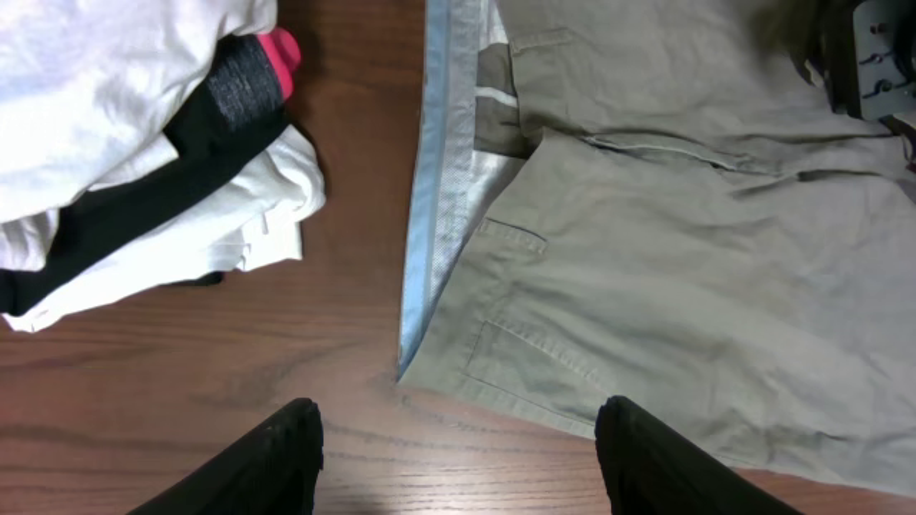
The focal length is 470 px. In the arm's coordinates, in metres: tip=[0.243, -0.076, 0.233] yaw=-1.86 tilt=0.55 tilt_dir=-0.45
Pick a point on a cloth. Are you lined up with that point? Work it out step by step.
Cloth: at (236, 231)
Where the gripper would land: (426, 331)
Error right in the image ≈ -0.123 m
Error up in the image ≈ 0.066 m
Image right, in the arm's axes = (cos(yaw), sin(yaw)) = (cos(-1.86), sin(-1.86)) = (-0.285, -0.958)
Image up, in the arm's axes = (-sin(yaw), cos(yaw)) = (0.958, -0.285)
Move = error right · image right + error up · image up = -0.123 · (-0.285, -0.958) + 0.066 · (0.958, -0.285) = (0.098, 0.099) m
New position = tip + move = (0.243, -0.076) + (0.098, 0.099) = (0.341, 0.023) m
Distance to move = √(0.098² + 0.099²) = 0.139 m
Lined up (within 0.02 m)? 0.139 ≥ 0.02, so no
